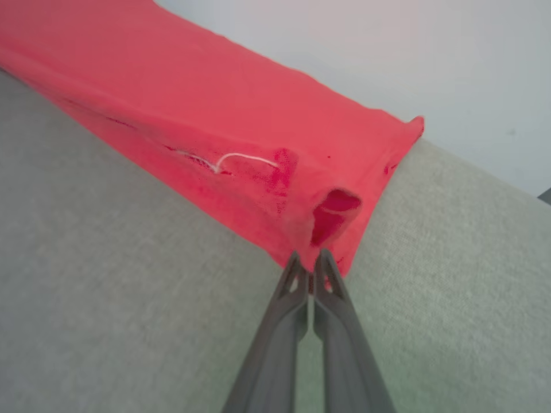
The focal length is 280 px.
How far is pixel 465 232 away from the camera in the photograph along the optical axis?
0.596ft

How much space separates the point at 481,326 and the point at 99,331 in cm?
19.9

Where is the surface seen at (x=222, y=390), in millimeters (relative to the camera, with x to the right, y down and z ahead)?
(-24, 82, 122)

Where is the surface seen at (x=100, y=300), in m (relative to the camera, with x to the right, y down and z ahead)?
(-0.085, 0.046, 0.144)

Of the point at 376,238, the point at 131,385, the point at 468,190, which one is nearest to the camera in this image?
the point at 131,385

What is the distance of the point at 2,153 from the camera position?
0.195 metres

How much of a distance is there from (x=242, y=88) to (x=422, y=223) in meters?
0.169

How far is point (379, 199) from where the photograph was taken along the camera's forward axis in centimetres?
19.2

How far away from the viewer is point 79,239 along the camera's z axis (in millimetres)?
162

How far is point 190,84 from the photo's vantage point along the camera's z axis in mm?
225

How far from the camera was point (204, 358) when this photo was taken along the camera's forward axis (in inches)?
5.10

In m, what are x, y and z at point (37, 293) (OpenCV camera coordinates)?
(-0.116, 0.043, 0.145)

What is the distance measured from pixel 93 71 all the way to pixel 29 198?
0.104 meters

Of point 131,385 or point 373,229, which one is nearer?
point 131,385

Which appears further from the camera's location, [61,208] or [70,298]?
[61,208]

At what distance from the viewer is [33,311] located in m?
0.140

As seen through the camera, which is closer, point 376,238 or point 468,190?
point 376,238

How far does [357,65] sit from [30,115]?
0.371 metres

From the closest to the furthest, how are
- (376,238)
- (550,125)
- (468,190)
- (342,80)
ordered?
1. (376,238)
2. (468,190)
3. (550,125)
4. (342,80)

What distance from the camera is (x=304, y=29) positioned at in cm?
41.4

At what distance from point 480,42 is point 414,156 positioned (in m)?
0.206

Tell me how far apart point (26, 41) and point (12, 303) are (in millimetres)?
211

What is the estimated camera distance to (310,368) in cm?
12.7
